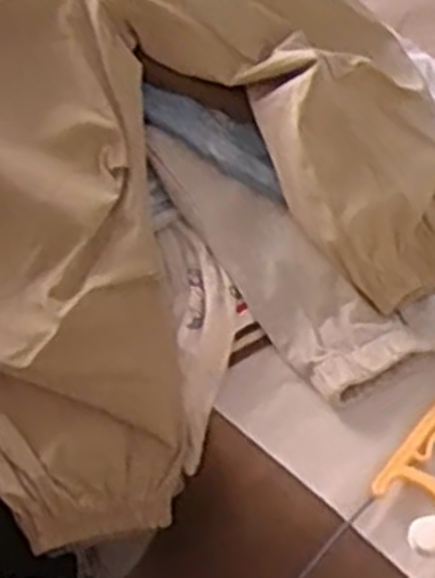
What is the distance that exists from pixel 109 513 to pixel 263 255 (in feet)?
0.590

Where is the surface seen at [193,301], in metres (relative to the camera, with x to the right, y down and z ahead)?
(-0.015, 0.007, 0.599)

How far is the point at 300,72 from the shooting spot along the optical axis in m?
0.609

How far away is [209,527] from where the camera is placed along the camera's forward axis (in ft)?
2.318

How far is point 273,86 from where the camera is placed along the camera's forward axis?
0.621 metres

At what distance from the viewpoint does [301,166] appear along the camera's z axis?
23.30 inches

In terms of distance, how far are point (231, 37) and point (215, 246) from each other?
15.4 centimetres

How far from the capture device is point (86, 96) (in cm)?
63.2

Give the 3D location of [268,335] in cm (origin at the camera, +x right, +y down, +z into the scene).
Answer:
(3.1, 2.8, 60.2)

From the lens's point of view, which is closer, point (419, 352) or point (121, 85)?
point (419, 352)

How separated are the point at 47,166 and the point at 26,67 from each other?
0.077m

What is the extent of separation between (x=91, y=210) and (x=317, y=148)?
0.473ft

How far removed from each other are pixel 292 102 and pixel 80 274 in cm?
16.9

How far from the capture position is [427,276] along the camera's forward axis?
23.54 inches

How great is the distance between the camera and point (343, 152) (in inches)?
22.92

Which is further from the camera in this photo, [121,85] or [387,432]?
[121,85]

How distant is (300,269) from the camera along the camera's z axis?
609 mm

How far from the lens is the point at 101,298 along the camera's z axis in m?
0.585

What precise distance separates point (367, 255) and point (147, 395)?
0.155 m

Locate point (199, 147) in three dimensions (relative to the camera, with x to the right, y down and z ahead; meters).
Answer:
(-0.011, -0.093, 0.637)
